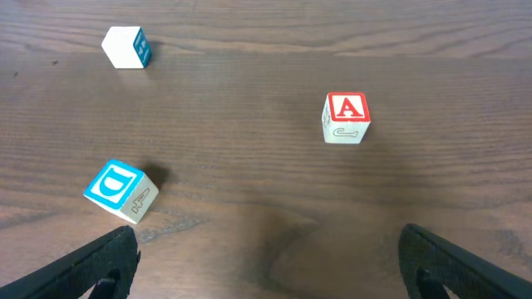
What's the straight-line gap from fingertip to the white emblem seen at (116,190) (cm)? 12.3 cm
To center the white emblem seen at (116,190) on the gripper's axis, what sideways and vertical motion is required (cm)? left 9.5 cm, down 2.6 cm
